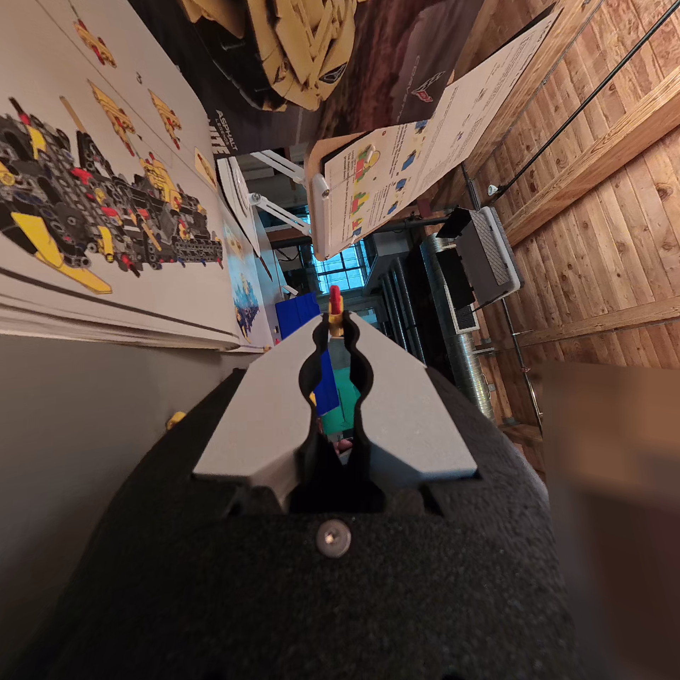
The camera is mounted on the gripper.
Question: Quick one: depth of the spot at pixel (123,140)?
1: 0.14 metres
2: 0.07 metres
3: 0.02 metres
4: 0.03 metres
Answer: 1

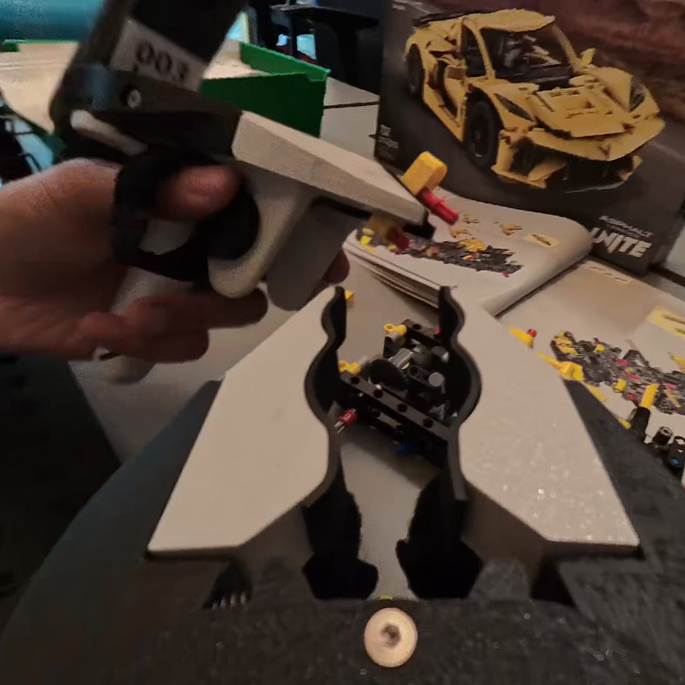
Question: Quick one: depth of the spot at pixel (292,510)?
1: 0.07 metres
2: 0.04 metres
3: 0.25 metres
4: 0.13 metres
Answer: 1

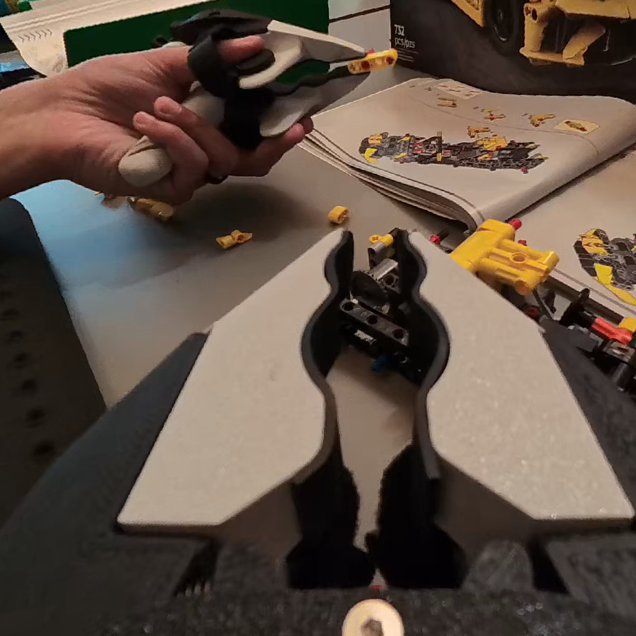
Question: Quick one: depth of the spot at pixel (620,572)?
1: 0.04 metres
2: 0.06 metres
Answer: 2

